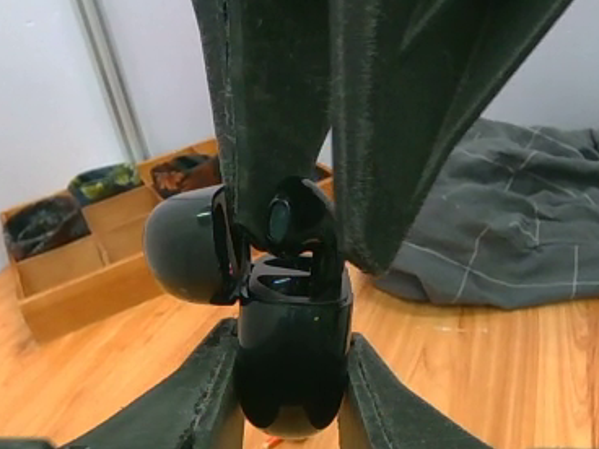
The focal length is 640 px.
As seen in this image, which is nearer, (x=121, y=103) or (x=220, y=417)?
(x=220, y=417)

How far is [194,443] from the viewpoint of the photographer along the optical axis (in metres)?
0.080

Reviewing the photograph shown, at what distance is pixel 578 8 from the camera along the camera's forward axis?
28.03 inches

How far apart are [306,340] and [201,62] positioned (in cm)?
85.3

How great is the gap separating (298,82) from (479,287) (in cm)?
42.1

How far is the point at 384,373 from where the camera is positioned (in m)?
0.109

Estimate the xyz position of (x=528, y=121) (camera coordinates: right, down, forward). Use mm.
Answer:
(279, -126, 784)

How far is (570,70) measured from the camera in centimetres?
74.1

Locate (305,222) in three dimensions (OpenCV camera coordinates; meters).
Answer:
(0.001, 0.000, 0.117)

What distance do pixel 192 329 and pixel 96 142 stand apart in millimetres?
492

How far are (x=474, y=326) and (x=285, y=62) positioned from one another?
41.6cm

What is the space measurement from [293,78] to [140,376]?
0.443 metres

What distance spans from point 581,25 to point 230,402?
2.413 ft

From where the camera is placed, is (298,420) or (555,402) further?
(555,402)

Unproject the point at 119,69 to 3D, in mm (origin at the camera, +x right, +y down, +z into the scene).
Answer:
(-269, -232, 961)

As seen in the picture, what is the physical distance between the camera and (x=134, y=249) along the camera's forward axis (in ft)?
2.256

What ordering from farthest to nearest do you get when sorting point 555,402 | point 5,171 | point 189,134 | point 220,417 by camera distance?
point 189,134
point 5,171
point 555,402
point 220,417

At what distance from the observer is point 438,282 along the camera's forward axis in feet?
1.681

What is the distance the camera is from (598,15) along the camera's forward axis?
70.7cm

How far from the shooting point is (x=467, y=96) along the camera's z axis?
4.75 inches

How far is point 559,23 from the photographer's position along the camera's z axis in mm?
727

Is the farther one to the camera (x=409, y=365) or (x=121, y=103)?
(x=121, y=103)

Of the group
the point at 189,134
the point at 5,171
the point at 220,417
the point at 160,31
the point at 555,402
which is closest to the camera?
the point at 220,417
